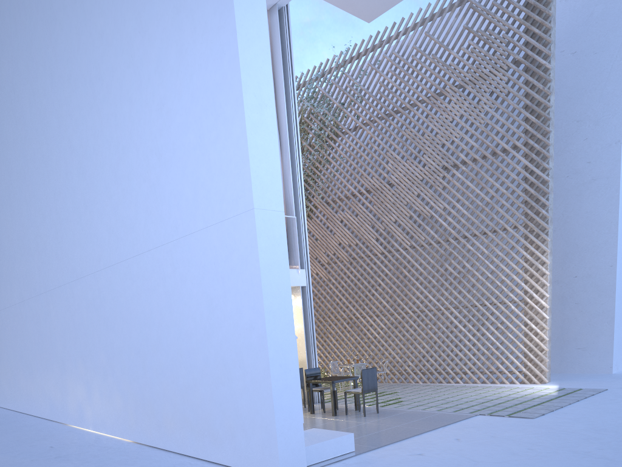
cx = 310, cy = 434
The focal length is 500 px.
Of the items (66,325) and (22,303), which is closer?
(66,325)

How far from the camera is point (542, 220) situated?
514 centimetres

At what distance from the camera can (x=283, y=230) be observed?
2.57 metres

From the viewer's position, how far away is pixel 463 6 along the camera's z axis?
526 cm

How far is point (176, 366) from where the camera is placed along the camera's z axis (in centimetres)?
334

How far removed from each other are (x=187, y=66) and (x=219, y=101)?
362 millimetres

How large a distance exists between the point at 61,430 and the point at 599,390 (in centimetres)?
529

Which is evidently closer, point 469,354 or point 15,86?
point 15,86

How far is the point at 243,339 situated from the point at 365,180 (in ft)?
15.3

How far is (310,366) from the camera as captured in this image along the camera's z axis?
17.5 feet

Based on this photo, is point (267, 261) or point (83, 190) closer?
point (267, 261)

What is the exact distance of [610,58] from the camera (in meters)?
5.27

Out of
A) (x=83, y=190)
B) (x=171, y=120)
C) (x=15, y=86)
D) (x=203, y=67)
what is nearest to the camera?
(x=203, y=67)

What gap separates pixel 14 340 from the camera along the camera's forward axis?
6.40m

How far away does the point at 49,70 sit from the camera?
3.92m

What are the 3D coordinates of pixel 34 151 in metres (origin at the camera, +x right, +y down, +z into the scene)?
(-2.50, -2.56, 4.52)

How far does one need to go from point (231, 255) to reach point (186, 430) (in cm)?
128

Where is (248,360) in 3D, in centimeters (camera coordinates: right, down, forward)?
(-34, -40, 272)

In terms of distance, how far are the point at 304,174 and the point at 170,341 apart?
15.7 ft

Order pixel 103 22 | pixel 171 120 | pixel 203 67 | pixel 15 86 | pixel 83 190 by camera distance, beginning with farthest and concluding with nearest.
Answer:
pixel 15 86 → pixel 83 190 → pixel 103 22 → pixel 171 120 → pixel 203 67

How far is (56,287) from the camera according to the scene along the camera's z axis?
4.82 metres

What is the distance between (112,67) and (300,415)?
2.56 m

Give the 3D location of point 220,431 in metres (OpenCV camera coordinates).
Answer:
(-0.56, -0.02, 3.09)
